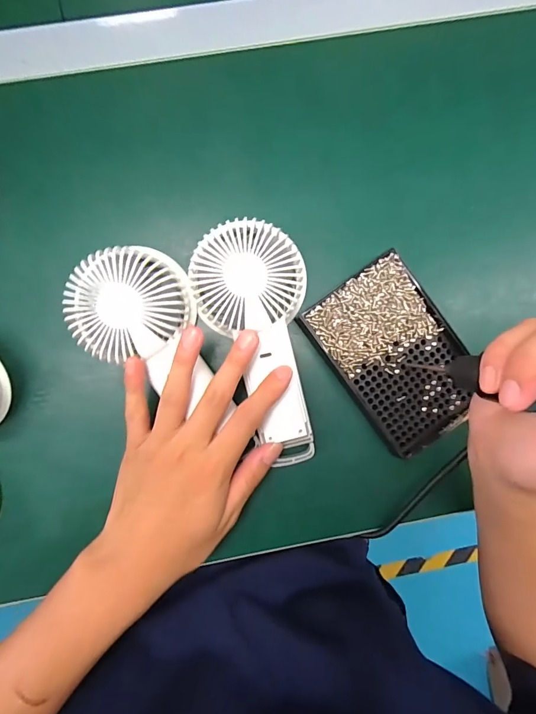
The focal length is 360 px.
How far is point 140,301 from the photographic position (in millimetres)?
242

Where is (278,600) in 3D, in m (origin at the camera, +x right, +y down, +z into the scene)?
(0.009, 0.214, 0.320)

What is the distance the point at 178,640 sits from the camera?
28.3 cm

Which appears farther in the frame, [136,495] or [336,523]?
[336,523]

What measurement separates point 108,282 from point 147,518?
0.514 feet

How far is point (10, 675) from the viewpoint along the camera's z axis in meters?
0.221

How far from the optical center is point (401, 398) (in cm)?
28.2

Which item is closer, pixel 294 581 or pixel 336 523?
pixel 336 523

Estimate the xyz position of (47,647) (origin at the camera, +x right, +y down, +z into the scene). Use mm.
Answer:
(-136, 179, 224)

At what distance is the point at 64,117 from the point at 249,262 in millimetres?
212

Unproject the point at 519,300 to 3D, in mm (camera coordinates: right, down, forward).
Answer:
(207, -46, 299)

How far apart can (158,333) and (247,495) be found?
0.424 ft

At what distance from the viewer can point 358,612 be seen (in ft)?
0.999

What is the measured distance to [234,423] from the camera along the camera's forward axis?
24.0cm

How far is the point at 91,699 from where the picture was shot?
23.4 cm

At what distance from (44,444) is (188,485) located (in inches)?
4.98

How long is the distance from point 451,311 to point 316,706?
0.309 metres

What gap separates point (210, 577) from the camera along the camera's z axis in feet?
1.078

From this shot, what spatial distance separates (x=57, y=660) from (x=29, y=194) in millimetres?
330

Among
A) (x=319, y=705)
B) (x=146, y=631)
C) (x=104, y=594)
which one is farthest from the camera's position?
(x=146, y=631)

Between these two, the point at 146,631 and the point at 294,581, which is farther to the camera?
the point at 294,581

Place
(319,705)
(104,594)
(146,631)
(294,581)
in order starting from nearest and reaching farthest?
(104,594) → (319,705) → (146,631) → (294,581)

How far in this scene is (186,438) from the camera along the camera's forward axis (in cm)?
24.4
